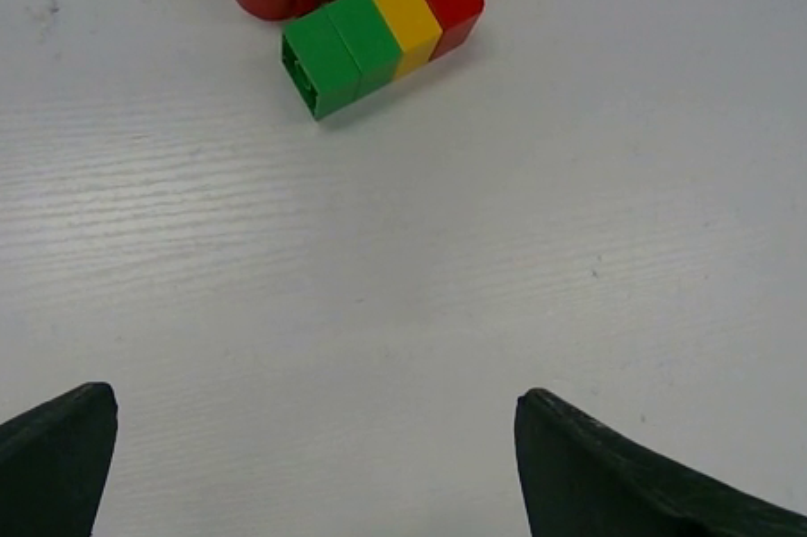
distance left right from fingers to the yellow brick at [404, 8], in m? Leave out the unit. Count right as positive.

+0.03

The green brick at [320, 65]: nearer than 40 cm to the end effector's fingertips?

Yes

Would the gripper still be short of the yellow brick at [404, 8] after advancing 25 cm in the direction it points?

No

